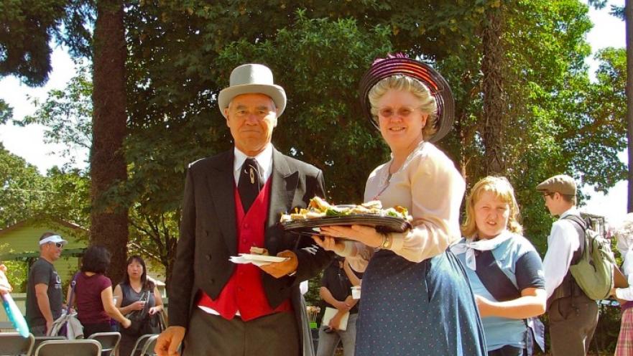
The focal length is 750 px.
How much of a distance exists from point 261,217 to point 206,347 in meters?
0.59

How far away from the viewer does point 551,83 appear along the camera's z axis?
2659cm

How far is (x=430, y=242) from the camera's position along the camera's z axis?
103 inches

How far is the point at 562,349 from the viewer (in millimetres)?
6074

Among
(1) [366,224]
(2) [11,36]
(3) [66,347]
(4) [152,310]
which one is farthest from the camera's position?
(2) [11,36]

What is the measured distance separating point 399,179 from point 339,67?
9.09m

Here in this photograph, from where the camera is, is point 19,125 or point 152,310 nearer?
point 152,310

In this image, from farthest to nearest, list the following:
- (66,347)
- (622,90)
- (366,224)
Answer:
(622,90) → (66,347) → (366,224)

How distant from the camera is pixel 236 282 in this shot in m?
3.16

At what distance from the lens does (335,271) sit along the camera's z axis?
8.34 meters

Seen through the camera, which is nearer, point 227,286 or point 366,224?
point 366,224

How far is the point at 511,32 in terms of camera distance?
52.4 ft

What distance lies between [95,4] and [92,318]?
8.31m

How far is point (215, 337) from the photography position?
10.3 feet

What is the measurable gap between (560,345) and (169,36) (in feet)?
33.3

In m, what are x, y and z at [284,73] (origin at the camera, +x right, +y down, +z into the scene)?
(-0.52, -1.69, 12.10)

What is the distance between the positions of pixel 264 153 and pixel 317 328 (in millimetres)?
9427

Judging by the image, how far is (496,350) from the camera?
3639 millimetres

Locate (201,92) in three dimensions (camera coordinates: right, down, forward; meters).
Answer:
(-2.11, -1.57, 13.72)

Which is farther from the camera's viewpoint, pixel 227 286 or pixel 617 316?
pixel 617 316

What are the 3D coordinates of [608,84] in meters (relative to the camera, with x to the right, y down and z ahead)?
(10.87, -3.49, 27.88)

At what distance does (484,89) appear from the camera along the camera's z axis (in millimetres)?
13484

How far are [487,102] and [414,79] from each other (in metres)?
10.8
